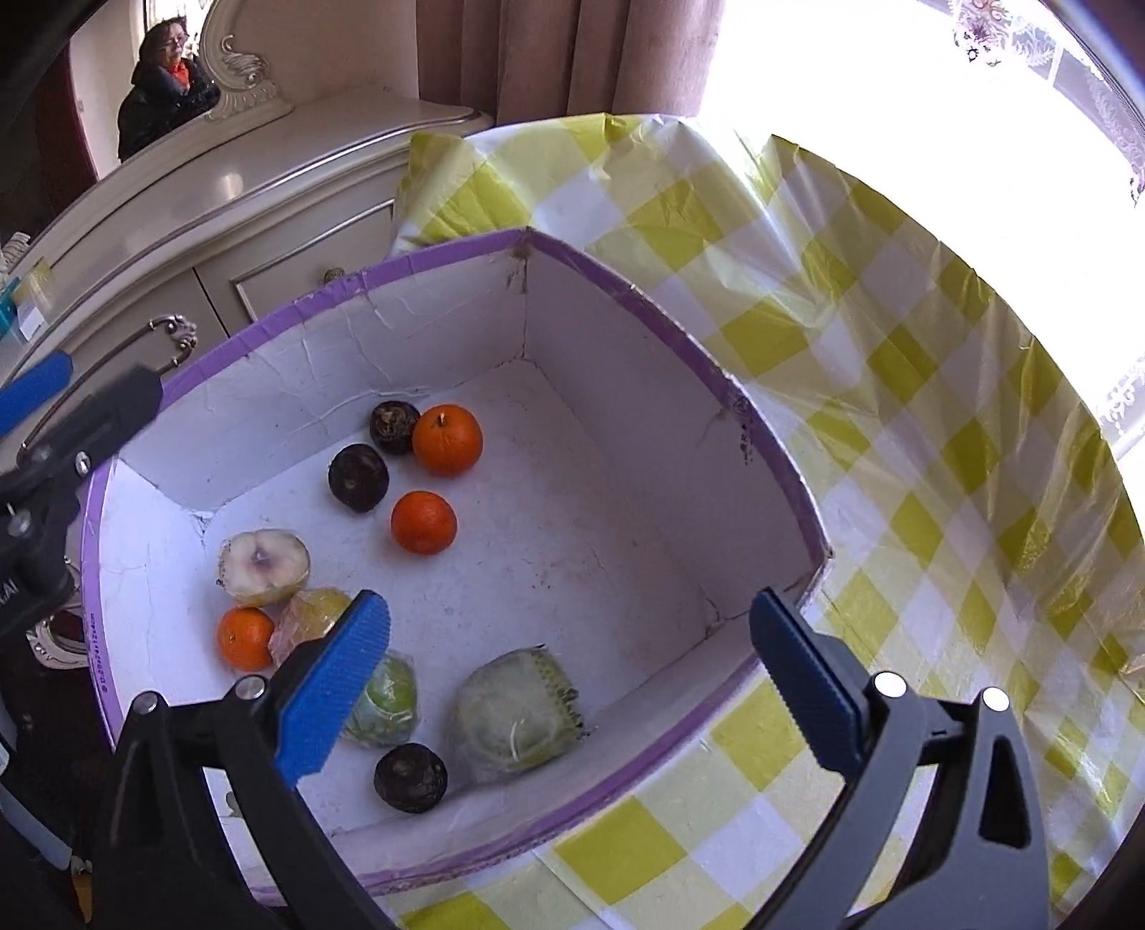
How far does the larger orange at (x=448, y=439) sit from the dark round fruit at (x=411, y=777)?
191 millimetres
Depth check: which is nearer the camera, the worktop at (x=895, y=371) or the larger orange at (x=448, y=439)?
the larger orange
Which one is less deep in the scene, the yellowish wrapped fruit at (x=310, y=614) or the box at (x=458, y=250)?
the yellowish wrapped fruit
How far are the cut pale fruit at (x=262, y=566) and the pale green wrapped fruit at (x=516, y=715) from each other?
169 millimetres
